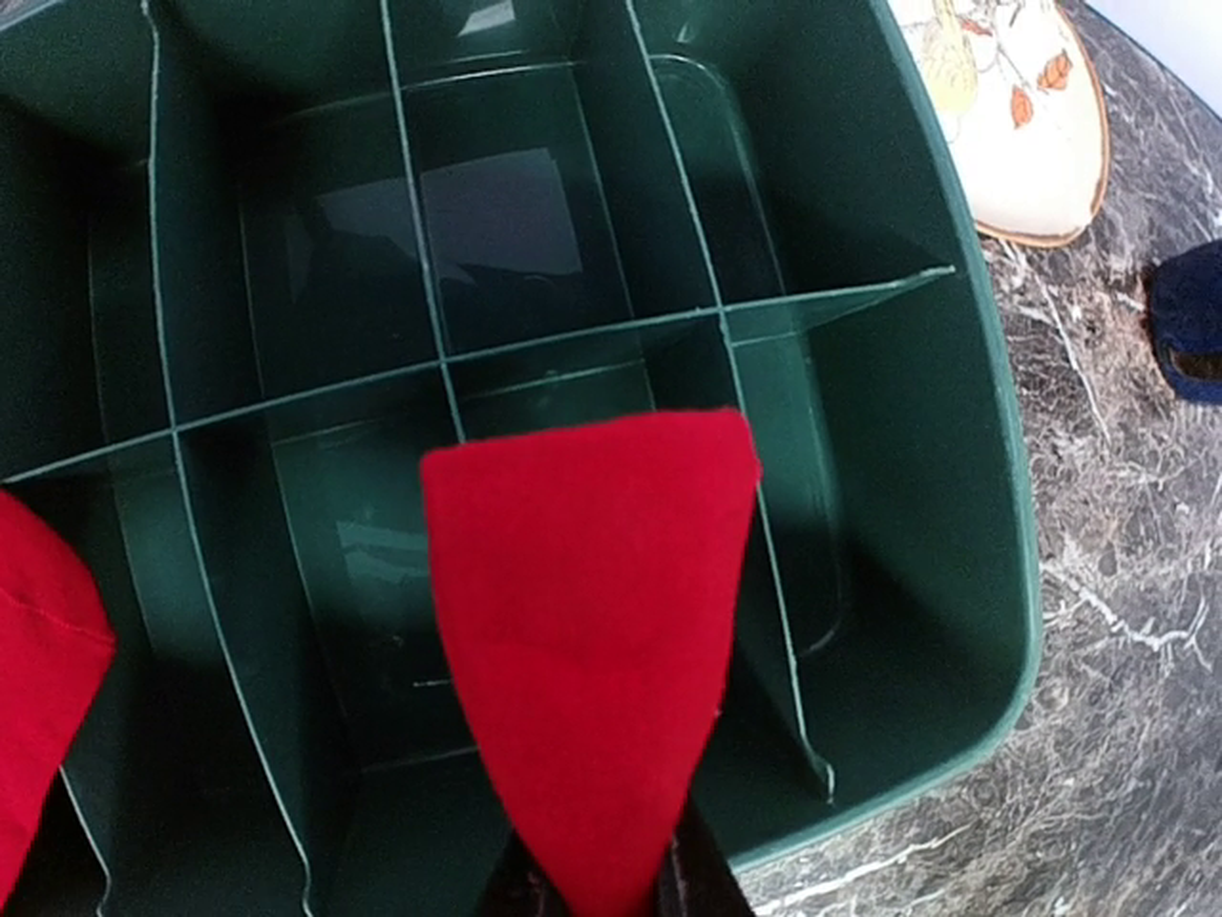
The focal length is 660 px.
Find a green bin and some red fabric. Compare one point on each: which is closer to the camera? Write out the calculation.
Green bin: pixel (325, 243), depth ~ 17.9 cm
Red fabric: pixel (587, 545), depth ~ 7.0 cm
Comparison: 7.0 < 17.9
Closer to the camera: red fabric
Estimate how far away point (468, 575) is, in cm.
7.0
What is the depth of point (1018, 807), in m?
0.233
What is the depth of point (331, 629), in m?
0.179
